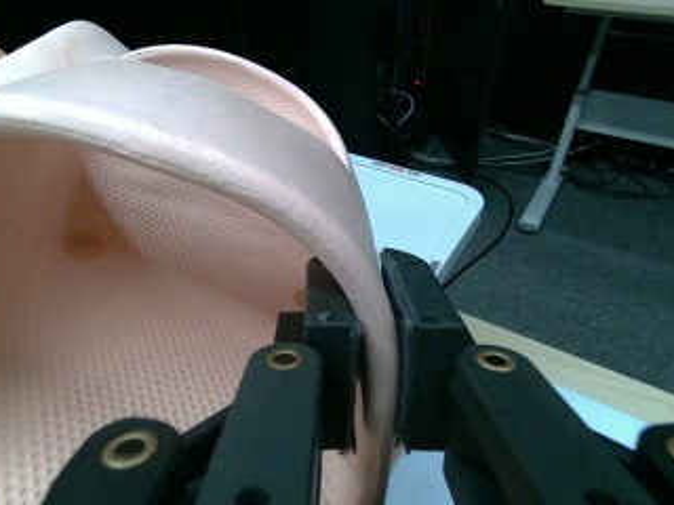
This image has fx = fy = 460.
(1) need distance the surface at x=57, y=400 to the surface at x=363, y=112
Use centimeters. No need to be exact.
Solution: 161 cm
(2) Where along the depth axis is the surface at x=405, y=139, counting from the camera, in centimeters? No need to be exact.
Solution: 196 cm
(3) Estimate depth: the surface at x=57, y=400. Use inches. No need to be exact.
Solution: 5 in
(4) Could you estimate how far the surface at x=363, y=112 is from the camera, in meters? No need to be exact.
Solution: 1.63 m
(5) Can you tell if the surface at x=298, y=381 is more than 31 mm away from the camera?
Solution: yes
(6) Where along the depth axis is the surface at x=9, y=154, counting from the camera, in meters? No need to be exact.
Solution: 0.11 m
